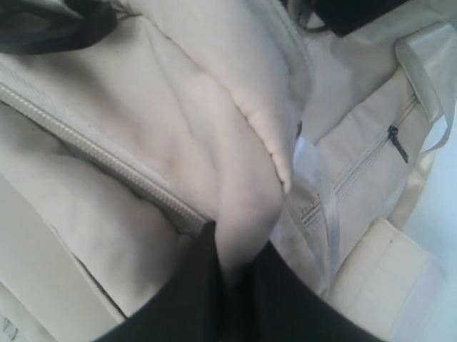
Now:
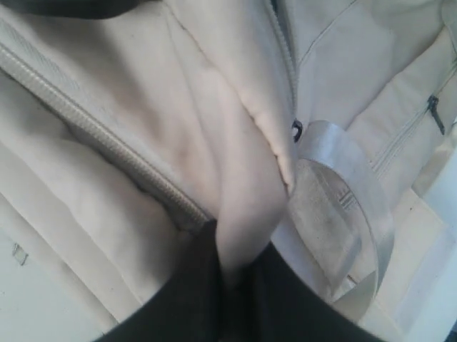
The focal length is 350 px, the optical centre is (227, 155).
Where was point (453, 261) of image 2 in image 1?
[444, 292]
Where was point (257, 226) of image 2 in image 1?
moved
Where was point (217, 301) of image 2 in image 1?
on the gripper
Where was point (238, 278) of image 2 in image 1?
on the gripper
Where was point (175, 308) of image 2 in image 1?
on the gripper
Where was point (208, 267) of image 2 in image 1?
on the gripper
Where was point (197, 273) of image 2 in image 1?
on the gripper
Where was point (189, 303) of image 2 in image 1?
on the gripper
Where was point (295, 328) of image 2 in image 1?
on the gripper
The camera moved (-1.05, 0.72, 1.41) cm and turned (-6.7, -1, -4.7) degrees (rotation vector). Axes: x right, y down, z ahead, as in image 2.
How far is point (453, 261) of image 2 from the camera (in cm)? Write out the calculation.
In image 1: (444, 292)
Lens distortion: small
Corrected for the turn = (444, 292) rotated by (6.7, 1, 4.7) degrees = (434, 265)
Parallax in x = 434 - 453 = -19 px
Pixels from centre = 434 - 227 = 207 px
Depth = (focal length · move right - pixels from centre · move ahead) / parallax = (350 · (-1.05) - 207 · 1.41) / (-19) = (-367.5 - 291.87) / (-19) = -659.37 / (-19) = 34.7 cm
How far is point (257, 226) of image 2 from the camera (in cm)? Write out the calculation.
In image 1: it moved, so can't triangulate
Depth ≈ 9.7 cm
